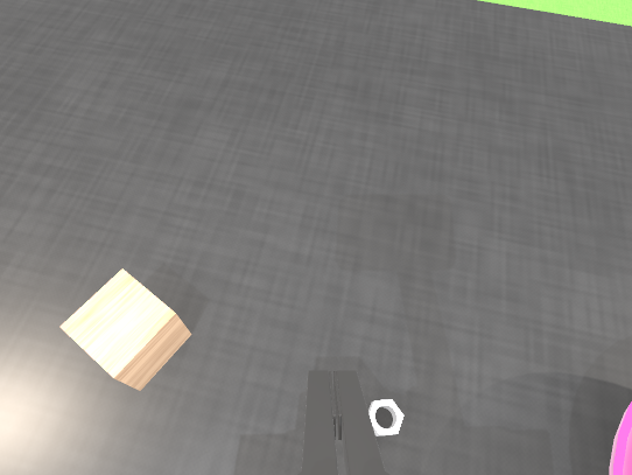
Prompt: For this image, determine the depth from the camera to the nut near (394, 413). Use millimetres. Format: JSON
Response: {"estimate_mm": 170}

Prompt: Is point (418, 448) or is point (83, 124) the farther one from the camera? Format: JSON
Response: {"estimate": "point (83, 124)"}

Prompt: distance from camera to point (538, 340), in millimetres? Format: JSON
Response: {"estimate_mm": 194}

